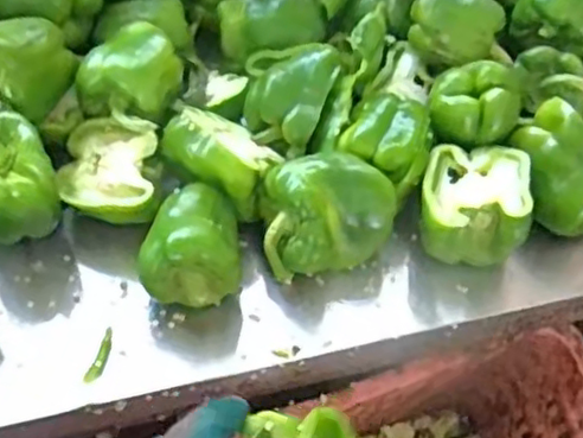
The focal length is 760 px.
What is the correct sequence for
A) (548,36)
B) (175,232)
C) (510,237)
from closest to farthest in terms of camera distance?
(175,232), (510,237), (548,36)

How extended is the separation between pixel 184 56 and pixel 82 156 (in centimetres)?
13.4

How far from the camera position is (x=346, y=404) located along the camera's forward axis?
58.0cm

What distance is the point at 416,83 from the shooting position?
25.95 inches

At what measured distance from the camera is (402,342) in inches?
22.01

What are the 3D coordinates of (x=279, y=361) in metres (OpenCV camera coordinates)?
(-0.009, 0.101, 0.533)

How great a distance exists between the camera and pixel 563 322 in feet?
2.02

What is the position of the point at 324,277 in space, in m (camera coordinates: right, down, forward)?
(0.025, 0.045, 0.580)

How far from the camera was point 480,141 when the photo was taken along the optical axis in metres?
0.60

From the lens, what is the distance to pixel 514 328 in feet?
1.96

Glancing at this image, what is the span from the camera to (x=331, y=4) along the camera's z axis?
678 millimetres

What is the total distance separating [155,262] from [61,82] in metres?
0.17

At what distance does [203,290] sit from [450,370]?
230 mm

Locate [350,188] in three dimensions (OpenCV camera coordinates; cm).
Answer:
(4.3, -2.2, 54.8)

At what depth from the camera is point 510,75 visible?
0.59 m

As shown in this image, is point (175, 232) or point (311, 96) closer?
point (175, 232)

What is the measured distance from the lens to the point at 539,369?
66.8cm

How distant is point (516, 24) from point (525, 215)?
0.21 metres

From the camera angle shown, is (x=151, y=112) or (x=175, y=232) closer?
(x=175, y=232)

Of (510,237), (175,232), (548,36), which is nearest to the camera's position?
(175,232)

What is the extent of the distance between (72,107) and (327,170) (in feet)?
0.71

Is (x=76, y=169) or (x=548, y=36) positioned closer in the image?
(x=76, y=169)

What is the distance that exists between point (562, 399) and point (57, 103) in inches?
19.25
